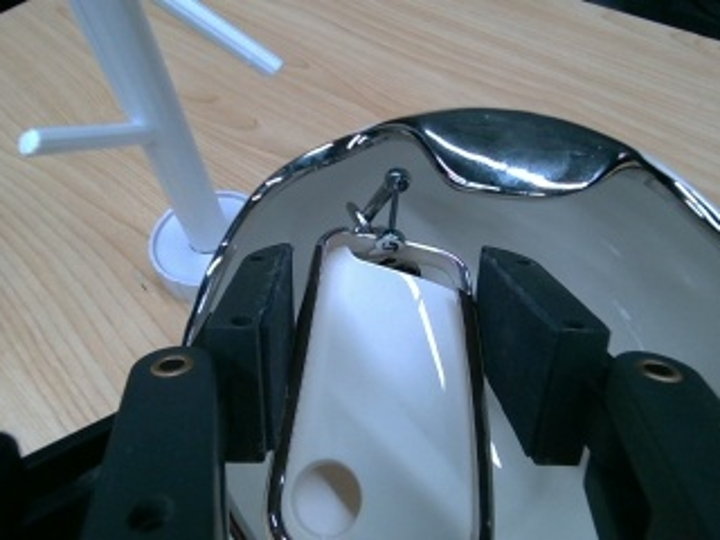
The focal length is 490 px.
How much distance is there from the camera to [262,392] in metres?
0.077

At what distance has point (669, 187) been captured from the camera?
4.18 inches

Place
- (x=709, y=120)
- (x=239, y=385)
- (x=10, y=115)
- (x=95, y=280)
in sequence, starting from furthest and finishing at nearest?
1. (x=10, y=115)
2. (x=709, y=120)
3. (x=95, y=280)
4. (x=239, y=385)

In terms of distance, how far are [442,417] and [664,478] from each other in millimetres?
41

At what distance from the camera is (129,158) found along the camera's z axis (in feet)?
0.939

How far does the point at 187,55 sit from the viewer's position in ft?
1.131

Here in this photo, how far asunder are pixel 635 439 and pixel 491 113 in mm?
73

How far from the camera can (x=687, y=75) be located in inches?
11.73

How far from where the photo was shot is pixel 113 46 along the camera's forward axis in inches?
5.66

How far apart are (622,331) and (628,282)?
0.015 m

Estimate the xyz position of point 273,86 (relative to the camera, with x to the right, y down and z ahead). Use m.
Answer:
(-0.057, -0.120, 0.317)

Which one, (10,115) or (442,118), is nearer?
(442,118)

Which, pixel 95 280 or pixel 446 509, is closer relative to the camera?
pixel 446 509

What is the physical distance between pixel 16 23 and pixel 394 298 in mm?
457

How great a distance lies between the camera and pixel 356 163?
0.341ft

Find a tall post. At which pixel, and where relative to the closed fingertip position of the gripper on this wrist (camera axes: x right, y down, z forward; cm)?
(149,124), offset (-7.8, -5.7, 5.3)

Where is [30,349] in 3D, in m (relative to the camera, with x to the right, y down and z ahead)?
(-0.150, 0.036, 0.217)

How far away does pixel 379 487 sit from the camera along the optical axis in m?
0.088
